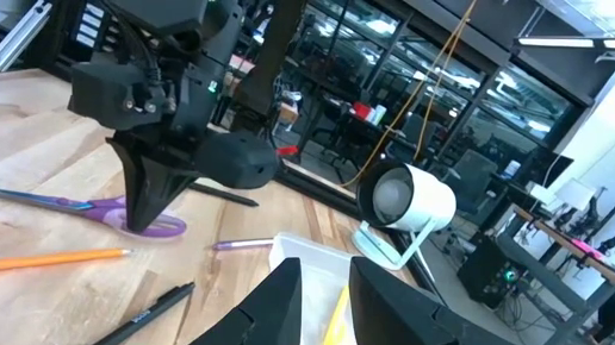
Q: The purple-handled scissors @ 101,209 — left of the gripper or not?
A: Yes
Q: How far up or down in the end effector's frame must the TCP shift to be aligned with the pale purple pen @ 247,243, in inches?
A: Down by 5.9 in
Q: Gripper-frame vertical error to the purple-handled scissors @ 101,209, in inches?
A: Down by 3.0 in
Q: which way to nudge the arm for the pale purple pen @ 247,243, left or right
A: Left
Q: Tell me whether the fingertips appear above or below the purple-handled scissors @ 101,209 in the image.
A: Below
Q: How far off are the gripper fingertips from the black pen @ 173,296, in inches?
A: 10.2 in
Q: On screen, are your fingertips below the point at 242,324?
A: No
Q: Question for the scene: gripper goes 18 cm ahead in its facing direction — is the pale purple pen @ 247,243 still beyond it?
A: Yes
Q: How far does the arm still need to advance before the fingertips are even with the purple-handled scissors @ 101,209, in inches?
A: 10.4 in
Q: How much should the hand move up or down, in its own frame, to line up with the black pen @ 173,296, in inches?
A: Down by 5.1 in
